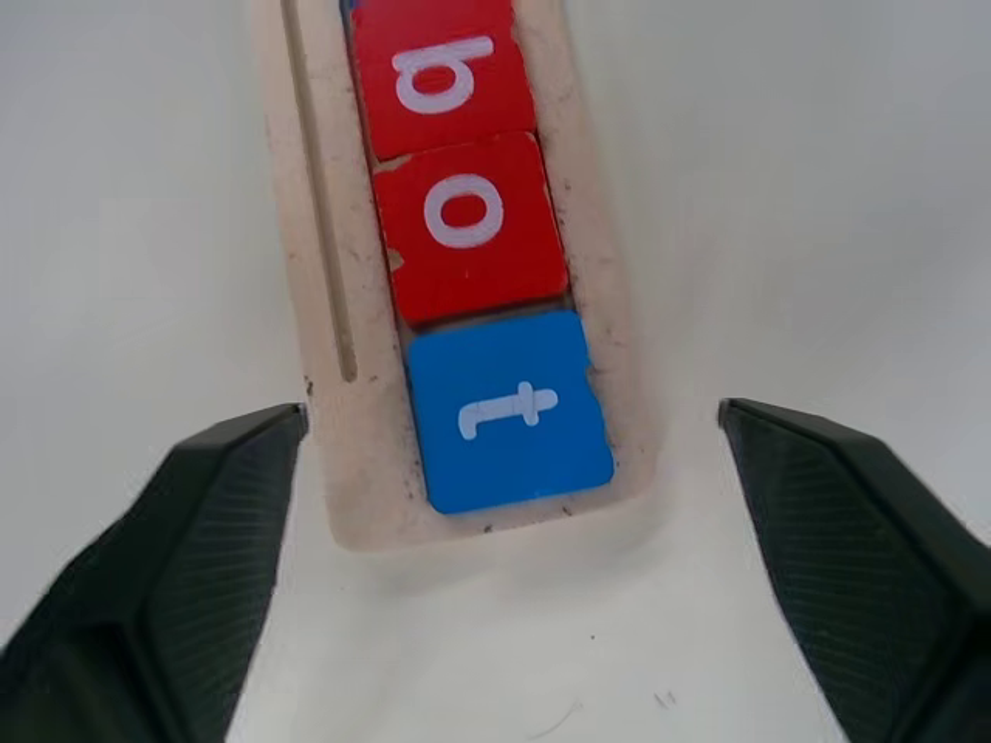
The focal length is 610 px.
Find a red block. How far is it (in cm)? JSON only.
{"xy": [466, 212], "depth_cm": 11.0}
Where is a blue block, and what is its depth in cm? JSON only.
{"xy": [511, 426], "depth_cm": 10.3}
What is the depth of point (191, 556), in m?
0.063
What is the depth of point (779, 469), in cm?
8.4
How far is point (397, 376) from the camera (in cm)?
11.1
